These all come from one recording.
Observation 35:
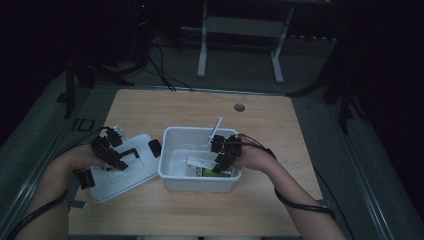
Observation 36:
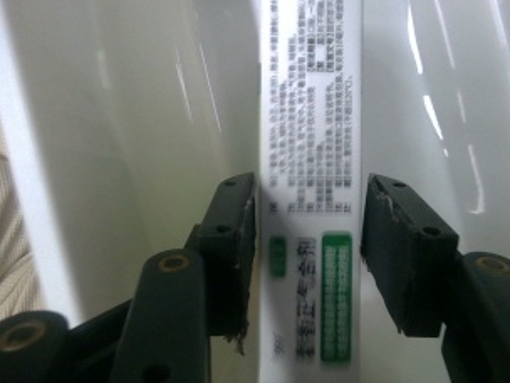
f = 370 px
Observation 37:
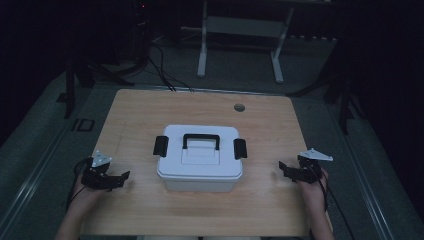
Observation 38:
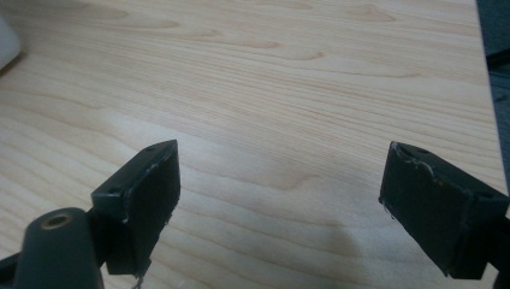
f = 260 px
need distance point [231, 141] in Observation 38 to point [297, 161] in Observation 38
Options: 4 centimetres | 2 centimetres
4 centimetres
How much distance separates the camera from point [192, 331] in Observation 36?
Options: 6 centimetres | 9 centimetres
6 centimetres
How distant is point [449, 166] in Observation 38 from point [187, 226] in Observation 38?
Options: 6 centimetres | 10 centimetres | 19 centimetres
10 centimetres
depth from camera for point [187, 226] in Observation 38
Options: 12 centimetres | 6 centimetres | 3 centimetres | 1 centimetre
12 centimetres
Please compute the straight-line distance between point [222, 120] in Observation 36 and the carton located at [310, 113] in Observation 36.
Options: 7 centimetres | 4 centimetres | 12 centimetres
12 centimetres
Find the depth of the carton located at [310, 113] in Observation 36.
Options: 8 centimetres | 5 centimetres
8 centimetres
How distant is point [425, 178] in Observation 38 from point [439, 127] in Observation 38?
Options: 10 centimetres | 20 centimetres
10 centimetres
